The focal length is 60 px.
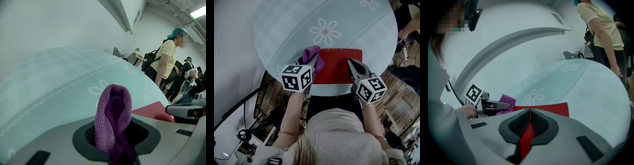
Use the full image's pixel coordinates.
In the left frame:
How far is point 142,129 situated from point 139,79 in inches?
16.87

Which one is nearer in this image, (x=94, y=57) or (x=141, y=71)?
(x=94, y=57)

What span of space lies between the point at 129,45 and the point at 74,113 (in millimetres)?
2915

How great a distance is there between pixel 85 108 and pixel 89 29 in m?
0.82

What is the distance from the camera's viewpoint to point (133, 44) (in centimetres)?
217.2

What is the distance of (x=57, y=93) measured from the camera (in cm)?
17.5

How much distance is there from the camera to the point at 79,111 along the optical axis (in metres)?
0.16

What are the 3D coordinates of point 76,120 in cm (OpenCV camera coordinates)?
(-6.6, 9.1, 13.7)

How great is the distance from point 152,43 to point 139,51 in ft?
2.18

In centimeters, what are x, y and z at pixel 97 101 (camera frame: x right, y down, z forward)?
(-1.8, 6.0, 19.1)

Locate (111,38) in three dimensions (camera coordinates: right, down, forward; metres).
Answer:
(0.143, -0.923, 1.139)

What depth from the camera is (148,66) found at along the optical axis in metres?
0.69

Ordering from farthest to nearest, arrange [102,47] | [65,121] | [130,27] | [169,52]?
[130,27]
[102,47]
[169,52]
[65,121]

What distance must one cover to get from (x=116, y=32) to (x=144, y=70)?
1.12 m

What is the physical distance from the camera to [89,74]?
28.8 centimetres

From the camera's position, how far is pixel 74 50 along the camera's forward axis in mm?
489

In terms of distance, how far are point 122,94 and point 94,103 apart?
0.408 feet

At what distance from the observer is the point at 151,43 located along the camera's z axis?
180.3 centimetres

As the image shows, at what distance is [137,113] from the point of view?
5.19 inches

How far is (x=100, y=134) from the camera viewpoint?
6.0cm

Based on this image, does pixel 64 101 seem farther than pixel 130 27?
No

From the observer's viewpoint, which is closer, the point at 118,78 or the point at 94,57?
the point at 118,78

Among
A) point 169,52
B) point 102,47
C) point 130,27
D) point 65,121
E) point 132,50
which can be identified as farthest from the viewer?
point 132,50
